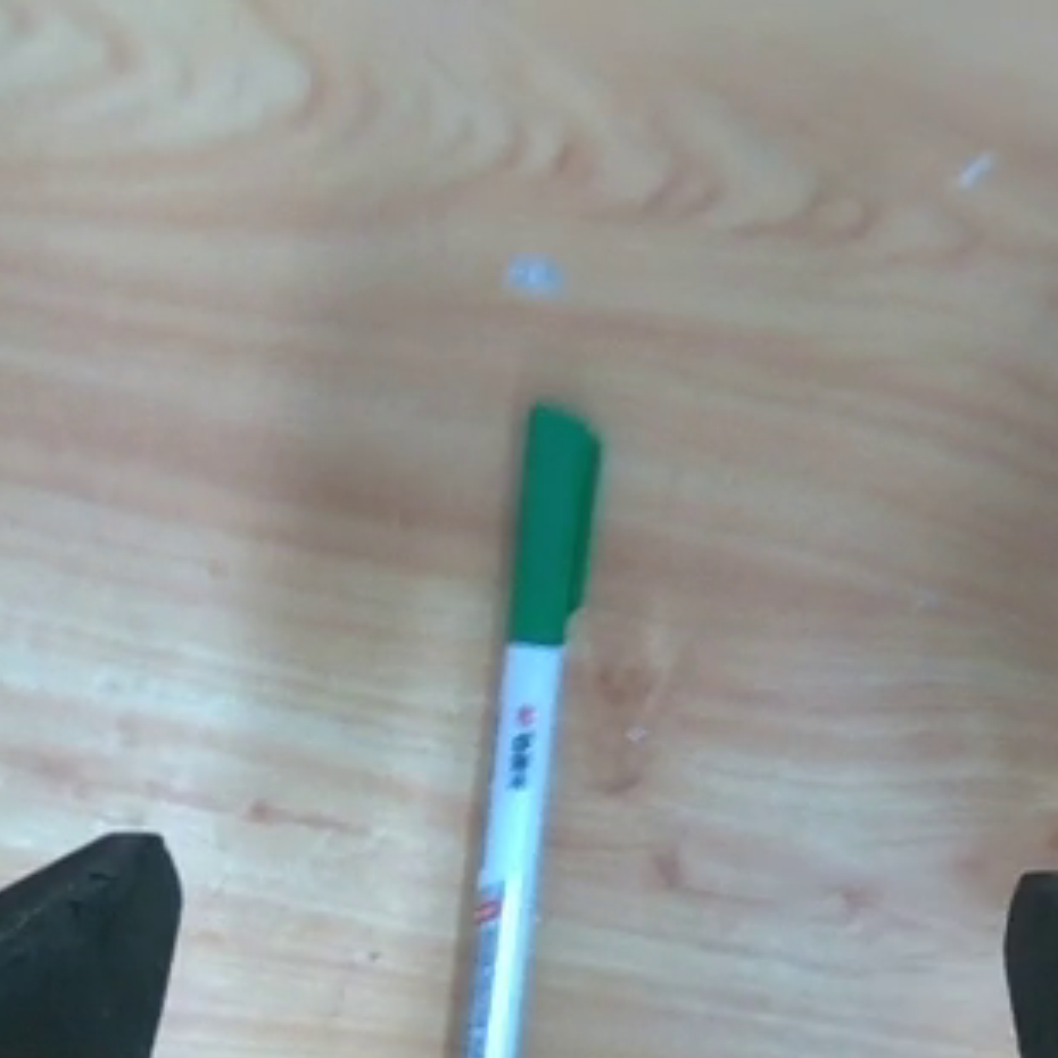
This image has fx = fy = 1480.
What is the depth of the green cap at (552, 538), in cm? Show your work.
True size ≈ 4.0 cm
Opposite edges: (541, 642), (567, 411)
Size in pixels = √((567 − 541)² + (642 − 411)²) = 232 px
Depth = focal length × true size ÷ size in pixels = 1480 × 4.0 ÷ 232 = 25.5 cm
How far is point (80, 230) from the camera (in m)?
0.25
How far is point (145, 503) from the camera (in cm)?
26.0
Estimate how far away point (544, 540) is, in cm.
25.9
